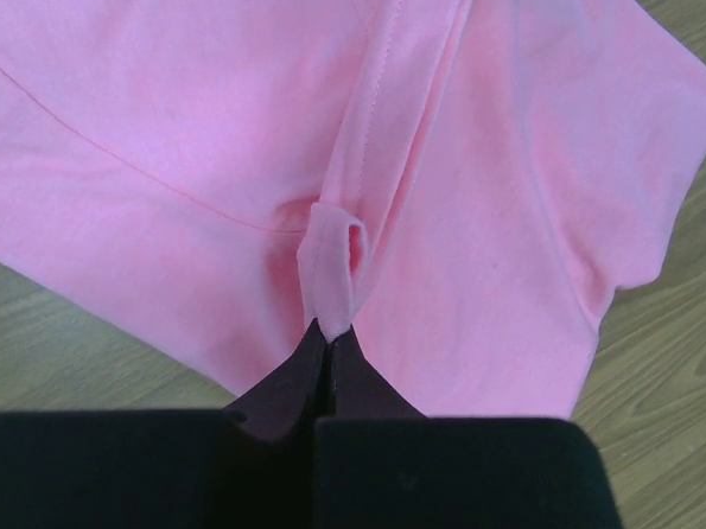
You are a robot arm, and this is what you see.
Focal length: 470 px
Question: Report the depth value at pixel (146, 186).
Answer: 7.4 inches

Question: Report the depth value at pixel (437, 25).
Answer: 7.8 inches

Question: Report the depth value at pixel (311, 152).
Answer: 7.8 inches

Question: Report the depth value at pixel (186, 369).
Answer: 7.9 inches

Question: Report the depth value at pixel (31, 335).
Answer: 7.3 inches

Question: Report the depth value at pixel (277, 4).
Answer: 7.6 inches

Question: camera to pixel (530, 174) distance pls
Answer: 8.5 inches

